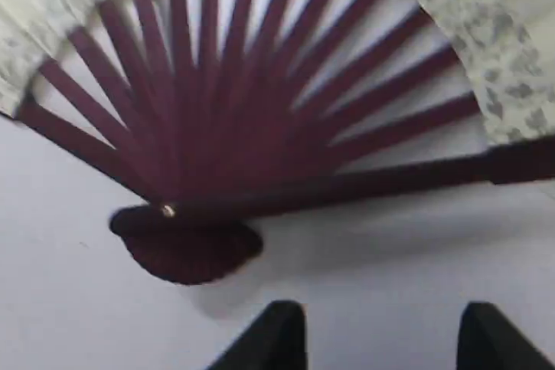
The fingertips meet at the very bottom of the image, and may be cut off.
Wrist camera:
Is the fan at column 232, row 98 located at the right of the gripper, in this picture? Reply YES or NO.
NO.
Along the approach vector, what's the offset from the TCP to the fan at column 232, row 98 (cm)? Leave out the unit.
16.2
